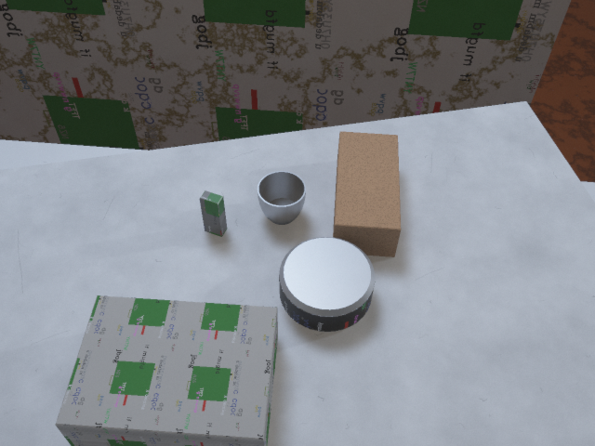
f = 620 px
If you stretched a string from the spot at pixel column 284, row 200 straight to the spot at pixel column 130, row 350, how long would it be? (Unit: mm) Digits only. 232
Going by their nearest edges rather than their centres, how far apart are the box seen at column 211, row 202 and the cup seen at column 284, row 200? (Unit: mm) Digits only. 34
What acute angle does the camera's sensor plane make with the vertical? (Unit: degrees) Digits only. 51
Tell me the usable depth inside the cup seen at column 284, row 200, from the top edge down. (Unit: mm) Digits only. 33
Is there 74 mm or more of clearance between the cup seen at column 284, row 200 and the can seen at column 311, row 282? No.
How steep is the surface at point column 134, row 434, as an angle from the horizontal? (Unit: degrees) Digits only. 89
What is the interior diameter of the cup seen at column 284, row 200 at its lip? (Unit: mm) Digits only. 45
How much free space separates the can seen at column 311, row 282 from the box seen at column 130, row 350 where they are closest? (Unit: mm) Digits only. 20
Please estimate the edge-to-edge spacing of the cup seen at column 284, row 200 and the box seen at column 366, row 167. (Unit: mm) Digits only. 30
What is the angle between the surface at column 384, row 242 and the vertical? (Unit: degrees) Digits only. 0
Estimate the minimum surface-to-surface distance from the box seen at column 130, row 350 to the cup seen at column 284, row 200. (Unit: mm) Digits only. 118
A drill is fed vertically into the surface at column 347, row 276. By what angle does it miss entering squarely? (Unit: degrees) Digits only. 0
